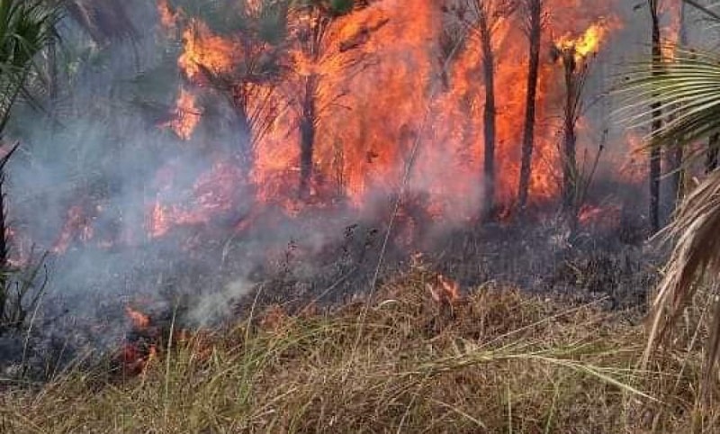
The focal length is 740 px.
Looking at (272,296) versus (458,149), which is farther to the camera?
(458,149)

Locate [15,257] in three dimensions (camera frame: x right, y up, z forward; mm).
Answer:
(-5100, -593, 10945)

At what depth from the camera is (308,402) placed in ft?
9.05

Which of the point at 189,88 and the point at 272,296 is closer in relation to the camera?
the point at 272,296

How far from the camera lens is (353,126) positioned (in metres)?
10.6

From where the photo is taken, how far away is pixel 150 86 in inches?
456

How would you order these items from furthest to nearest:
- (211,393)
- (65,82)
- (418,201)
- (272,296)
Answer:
(65,82) → (418,201) → (272,296) → (211,393)

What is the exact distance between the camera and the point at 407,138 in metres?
10.4

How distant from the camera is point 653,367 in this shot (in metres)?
3.39

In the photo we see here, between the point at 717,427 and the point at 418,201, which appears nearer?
the point at 717,427

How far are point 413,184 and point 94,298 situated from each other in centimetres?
433

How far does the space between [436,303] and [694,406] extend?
2.87 meters

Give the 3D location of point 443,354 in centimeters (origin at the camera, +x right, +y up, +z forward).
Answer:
(37, -61, 331)

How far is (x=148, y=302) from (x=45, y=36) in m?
3.45

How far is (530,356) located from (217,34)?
31.8ft

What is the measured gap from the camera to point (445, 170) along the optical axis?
32.7 feet

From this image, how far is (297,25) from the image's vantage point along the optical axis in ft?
35.3

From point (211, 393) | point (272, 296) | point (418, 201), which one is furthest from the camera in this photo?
point (418, 201)

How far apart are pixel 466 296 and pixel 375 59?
17.0 feet

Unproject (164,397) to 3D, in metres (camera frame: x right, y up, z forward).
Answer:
(-0.78, -0.72, 2.96)

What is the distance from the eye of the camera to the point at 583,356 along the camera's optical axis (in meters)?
3.40

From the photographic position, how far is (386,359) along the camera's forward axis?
326 cm

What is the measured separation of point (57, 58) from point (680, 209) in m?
12.8
